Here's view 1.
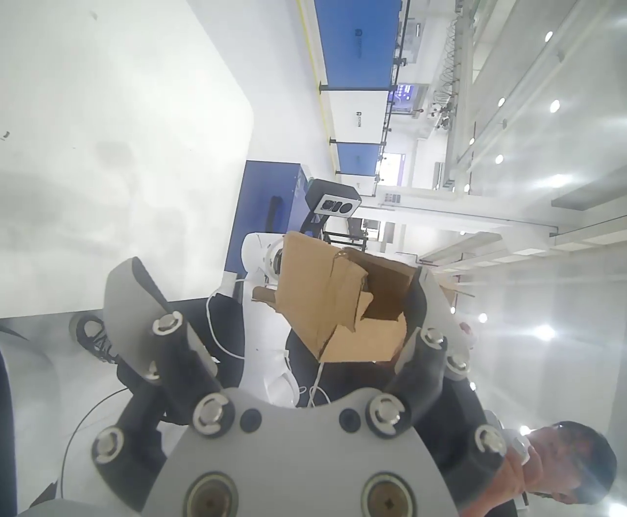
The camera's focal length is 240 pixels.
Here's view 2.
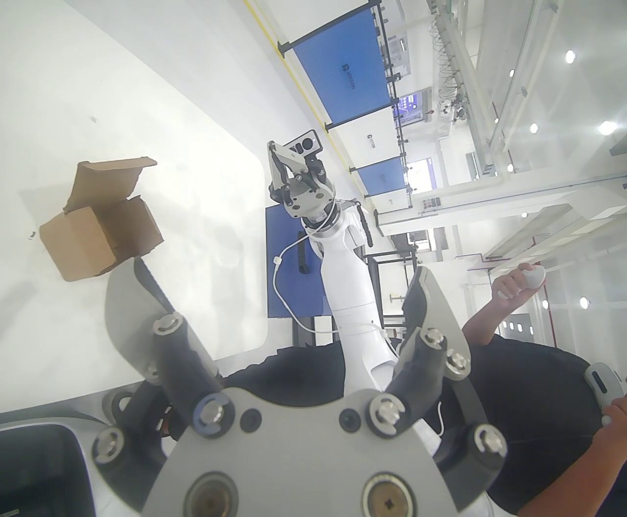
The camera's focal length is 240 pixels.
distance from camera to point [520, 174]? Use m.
4.84 m
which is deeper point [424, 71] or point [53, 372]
point [424, 71]
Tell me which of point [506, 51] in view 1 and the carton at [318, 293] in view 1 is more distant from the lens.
point [506, 51] in view 1
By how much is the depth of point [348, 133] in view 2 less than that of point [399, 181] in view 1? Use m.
2.54 m
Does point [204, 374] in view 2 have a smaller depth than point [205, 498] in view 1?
nope
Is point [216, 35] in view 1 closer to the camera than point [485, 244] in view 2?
yep
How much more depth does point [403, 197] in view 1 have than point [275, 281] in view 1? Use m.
5.53 m
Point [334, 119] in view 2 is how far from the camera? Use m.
3.69 m
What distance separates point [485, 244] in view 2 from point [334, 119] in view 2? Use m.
5.77 m
